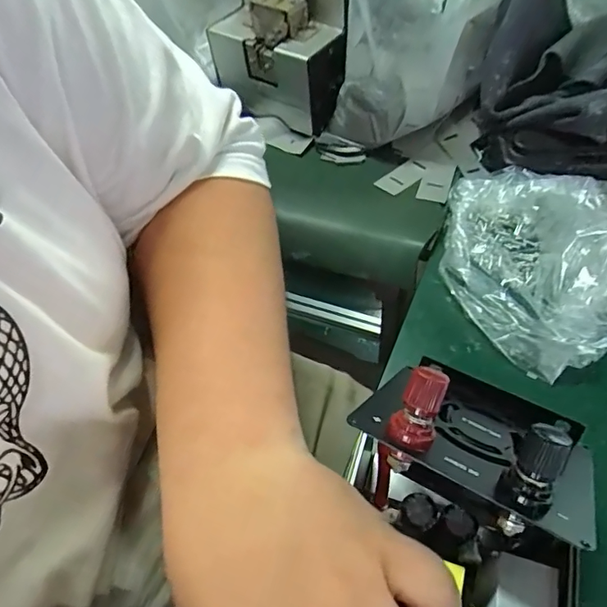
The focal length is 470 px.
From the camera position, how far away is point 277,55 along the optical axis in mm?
434

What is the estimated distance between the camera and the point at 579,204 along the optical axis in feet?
1.117

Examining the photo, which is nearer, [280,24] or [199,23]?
[280,24]

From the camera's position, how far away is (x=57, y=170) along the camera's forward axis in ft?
0.678

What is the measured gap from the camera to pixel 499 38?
0.436m

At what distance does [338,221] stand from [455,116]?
152 mm

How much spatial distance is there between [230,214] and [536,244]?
24.2cm

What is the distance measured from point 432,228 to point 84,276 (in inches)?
10.88

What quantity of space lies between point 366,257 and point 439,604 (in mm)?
277

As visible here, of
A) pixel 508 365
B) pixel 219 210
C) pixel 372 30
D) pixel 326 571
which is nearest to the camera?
pixel 326 571

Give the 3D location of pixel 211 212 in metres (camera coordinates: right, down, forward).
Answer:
(-0.052, -0.051, 0.268)

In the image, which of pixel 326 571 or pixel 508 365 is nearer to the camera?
pixel 326 571

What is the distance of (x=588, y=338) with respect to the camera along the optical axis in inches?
11.85

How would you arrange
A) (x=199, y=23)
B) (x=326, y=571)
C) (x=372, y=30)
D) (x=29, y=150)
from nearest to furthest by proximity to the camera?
(x=326, y=571), (x=29, y=150), (x=372, y=30), (x=199, y=23)

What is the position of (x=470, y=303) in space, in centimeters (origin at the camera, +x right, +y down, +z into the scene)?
(12.0, 0.1, 34.0)

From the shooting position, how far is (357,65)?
419 millimetres

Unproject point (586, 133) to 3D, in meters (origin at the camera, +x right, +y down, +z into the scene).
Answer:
(0.233, -0.140, 0.398)

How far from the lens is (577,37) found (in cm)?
43.8

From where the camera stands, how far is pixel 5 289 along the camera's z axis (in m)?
0.174

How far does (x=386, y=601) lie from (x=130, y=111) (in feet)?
0.781

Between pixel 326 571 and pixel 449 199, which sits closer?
pixel 326 571

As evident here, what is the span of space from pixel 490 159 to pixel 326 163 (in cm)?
14.9

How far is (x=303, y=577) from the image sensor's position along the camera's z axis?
0.521 ft
